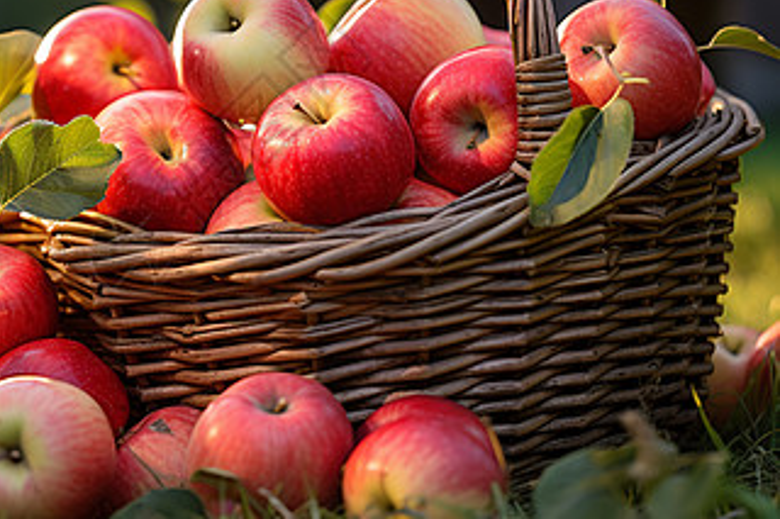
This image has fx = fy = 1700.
The red apple near (247, 45) has a depth from the camera of 84.5cm.
